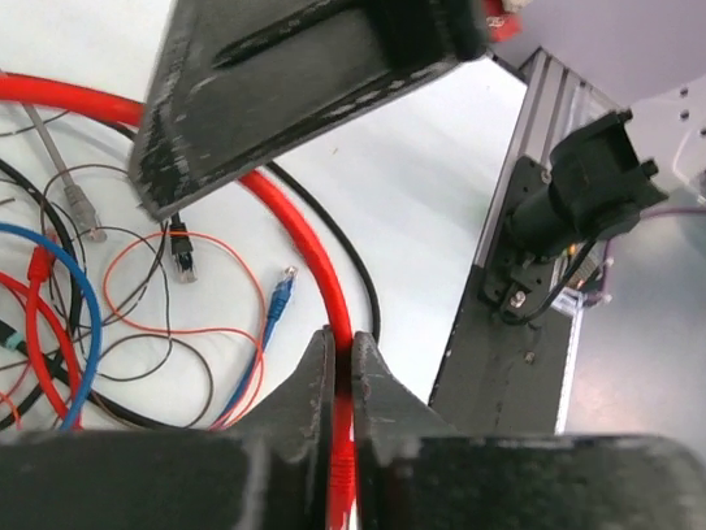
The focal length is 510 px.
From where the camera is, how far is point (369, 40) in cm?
12.0

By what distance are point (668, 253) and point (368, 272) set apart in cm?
41.2

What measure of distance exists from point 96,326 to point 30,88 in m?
0.228

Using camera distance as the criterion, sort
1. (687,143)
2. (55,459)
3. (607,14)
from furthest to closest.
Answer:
(607,14) > (687,143) > (55,459)

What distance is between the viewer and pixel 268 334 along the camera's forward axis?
1.198 feet

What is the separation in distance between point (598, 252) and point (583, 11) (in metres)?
0.308

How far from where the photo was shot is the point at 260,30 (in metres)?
0.115

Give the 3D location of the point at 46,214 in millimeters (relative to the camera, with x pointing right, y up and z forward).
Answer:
(-208, 34, 342)

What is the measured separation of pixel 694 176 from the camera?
369 millimetres

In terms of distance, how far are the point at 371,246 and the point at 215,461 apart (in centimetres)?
41.1

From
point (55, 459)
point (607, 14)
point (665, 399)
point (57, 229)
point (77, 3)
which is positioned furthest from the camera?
point (607, 14)

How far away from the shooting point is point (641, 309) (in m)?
0.548

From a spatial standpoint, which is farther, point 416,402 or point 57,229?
point 57,229

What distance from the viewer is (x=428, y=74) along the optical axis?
0.385 ft

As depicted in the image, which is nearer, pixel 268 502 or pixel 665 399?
pixel 268 502

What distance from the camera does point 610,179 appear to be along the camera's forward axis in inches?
15.31

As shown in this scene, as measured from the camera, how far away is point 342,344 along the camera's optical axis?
0.429 feet

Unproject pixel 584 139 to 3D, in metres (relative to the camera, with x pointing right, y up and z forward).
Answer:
(0.183, 0.099, 0.404)

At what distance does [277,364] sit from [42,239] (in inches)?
6.82

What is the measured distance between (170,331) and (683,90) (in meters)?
0.399

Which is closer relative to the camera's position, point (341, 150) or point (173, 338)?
point (173, 338)

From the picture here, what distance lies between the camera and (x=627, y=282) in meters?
0.557

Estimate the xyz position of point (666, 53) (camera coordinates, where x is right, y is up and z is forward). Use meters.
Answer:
(0.388, 0.261, 0.635)
